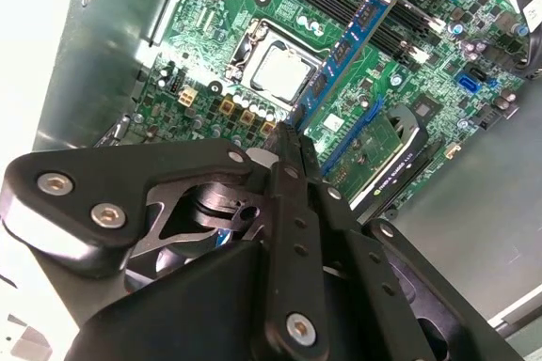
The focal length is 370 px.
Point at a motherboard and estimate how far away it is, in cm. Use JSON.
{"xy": [260, 18], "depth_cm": 26.2}
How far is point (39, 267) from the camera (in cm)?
7.0
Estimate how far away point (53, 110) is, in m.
0.165
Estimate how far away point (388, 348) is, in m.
0.070
